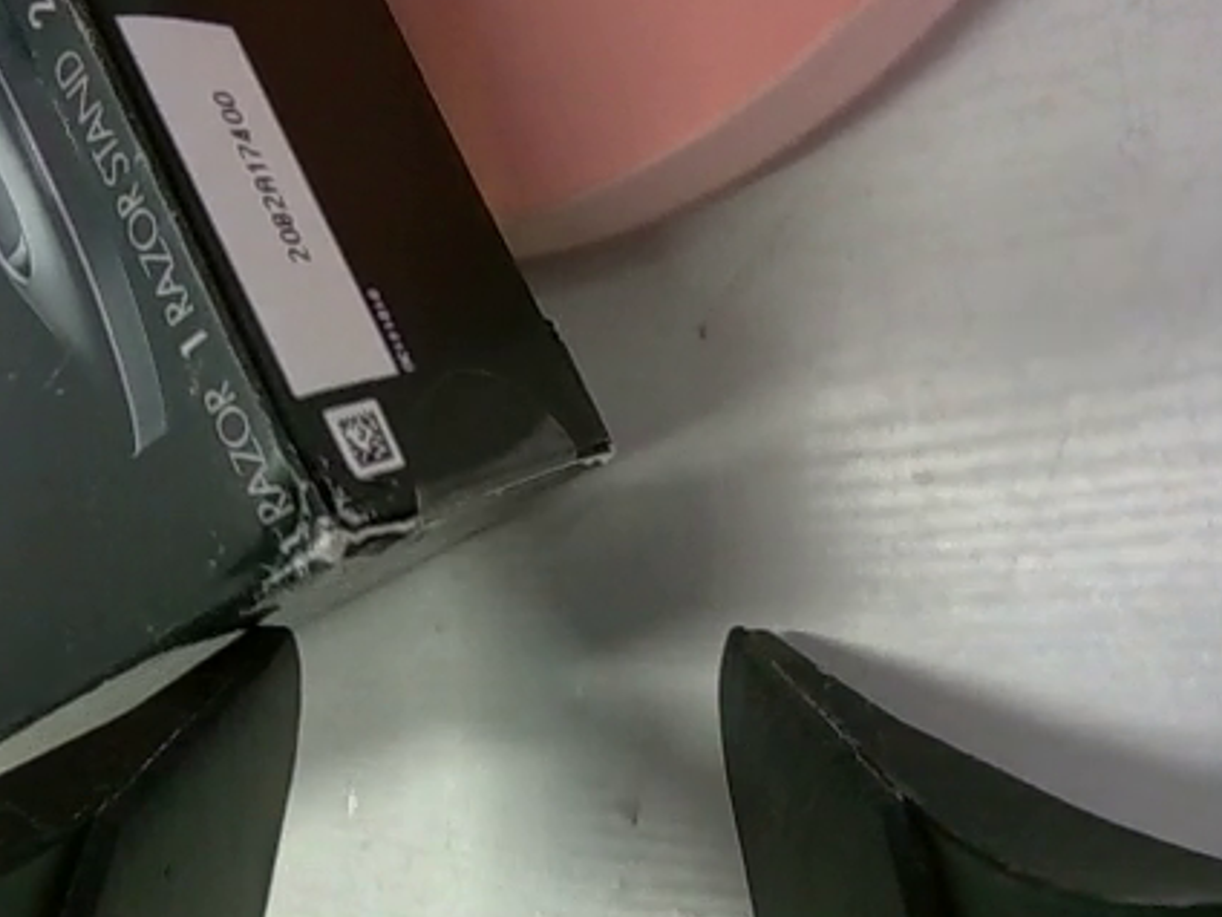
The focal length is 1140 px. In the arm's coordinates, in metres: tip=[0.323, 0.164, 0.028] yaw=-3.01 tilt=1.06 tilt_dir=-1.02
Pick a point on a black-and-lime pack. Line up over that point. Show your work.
Black-and-lime pack: at (64, 307)
Where the gripper would land: (582, 626)
Offset right in the image ≈ -0.008 m
Offset up in the image ≈ 0.034 m
Image right, in the arm's axes = (cos(yaw), sin(yaw)) = (cos(-3.01), sin(-3.01)) = (-0.991, -0.131)
Image up, in the arm's axes = (-sin(yaw), cos(yaw)) = (0.131, -0.991)
Move = offset right × image right + offset up × image up = -0.008 × (-0.991, -0.131) + 0.034 × (0.131, -0.991) = (0.012, -0.033) m
Goal = tip + move = (0.323, 0.164) + (0.012, -0.033) = (0.335, 0.131) m
Distance to move = √(0.012² + (-0.033)²) = 0.035 m
Lined up before the move (within 0.02 m)? 0.035 ≥ 0.02, so no
